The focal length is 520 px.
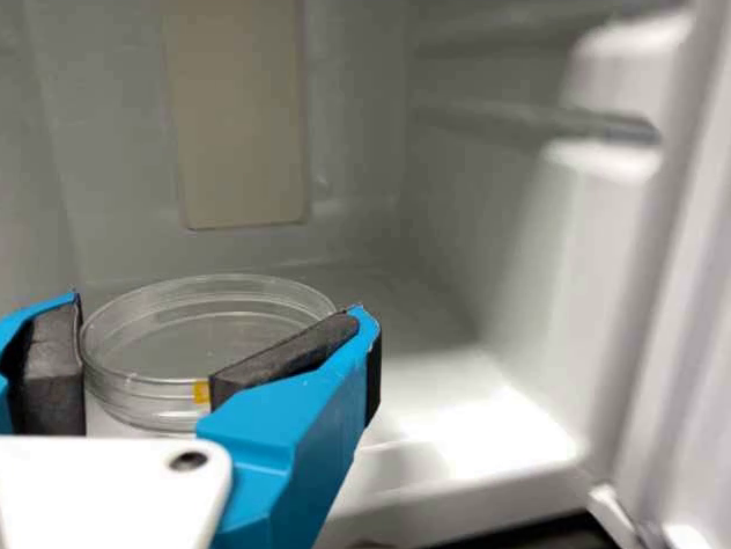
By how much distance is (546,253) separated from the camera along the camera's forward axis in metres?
0.256

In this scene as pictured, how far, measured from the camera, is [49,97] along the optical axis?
0.366m

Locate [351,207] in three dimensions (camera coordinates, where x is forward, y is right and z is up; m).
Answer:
(0.462, -0.013, 0.059)

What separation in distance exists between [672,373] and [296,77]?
1.089 ft

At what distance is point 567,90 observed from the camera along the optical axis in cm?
23.2

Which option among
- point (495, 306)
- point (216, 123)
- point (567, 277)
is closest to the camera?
point (567, 277)

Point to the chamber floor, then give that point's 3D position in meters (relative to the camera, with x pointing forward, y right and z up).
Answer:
[479,418], at (0.273, 0.059, -0.075)

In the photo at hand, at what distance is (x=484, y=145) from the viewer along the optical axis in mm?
316

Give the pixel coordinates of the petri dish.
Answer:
(189, 312)

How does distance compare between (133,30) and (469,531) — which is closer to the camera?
(469,531)

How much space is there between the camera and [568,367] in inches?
9.81

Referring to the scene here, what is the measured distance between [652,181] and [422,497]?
160 millimetres

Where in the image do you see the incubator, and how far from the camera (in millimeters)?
[375, 125], 440 millimeters

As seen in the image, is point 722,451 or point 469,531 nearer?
point 722,451

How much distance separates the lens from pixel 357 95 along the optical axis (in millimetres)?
428

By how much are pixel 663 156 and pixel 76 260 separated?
405 mm

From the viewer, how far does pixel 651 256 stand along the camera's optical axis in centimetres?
20.1

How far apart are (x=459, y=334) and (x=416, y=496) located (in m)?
0.135

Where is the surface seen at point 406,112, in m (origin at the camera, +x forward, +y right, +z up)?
(0.439, 0.035, 0.136)

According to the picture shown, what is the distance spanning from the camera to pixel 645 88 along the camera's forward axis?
7.38 inches
